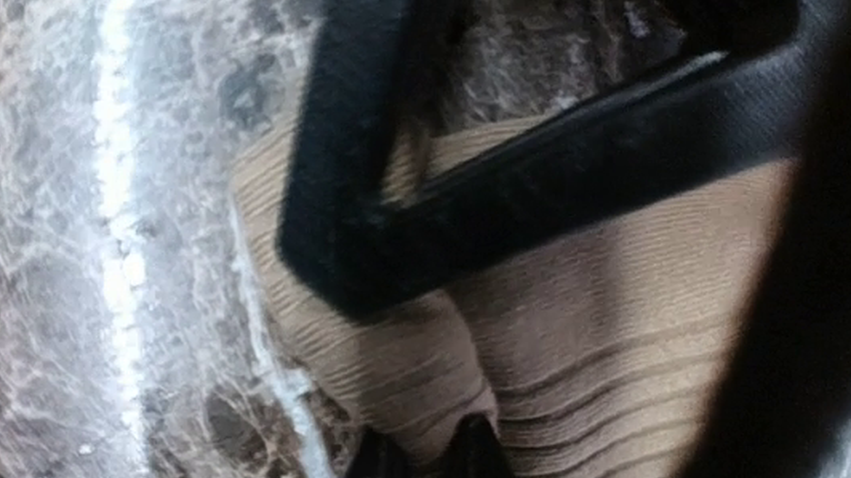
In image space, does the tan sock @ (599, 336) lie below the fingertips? no
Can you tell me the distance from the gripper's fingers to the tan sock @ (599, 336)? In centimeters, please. 4.0 centimeters
